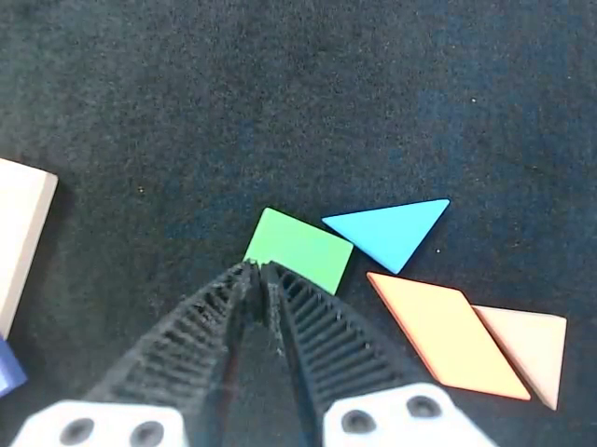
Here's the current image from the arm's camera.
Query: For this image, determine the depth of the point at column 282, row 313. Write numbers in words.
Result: eleven centimetres
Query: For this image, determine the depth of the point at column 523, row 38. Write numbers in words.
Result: nineteen centimetres
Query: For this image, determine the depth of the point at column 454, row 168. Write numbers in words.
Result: eighteen centimetres
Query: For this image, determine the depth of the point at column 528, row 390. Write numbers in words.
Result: sixteen centimetres
